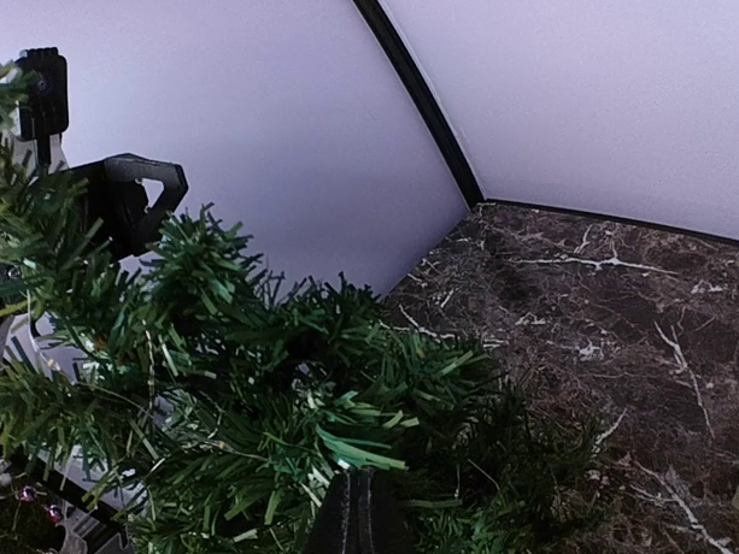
Measure the straight-line distance from pixel 244,108 to pixel 257,29. Give it in centimetres. Just the number. Answer: 14.3
Not the pixel distance, the real one: how far is pixel 220,282 from pixel 316,82 (centimetres)? Just the number. Answer: 63.4
Is pixel 600,295 more in the foreground than pixel 59,131? (Y/N) Answer: N
Let me know the depth of pixel 244,108. Give it in centimetres. Just the number. Answer: 61.0
Is it more than 40 centimeters from the camera to pixel 316,82? (Y/N) Answer: Y
What distance separates pixel 220,282 from the camera (centimetres)? Just the number. Answer: 13.1
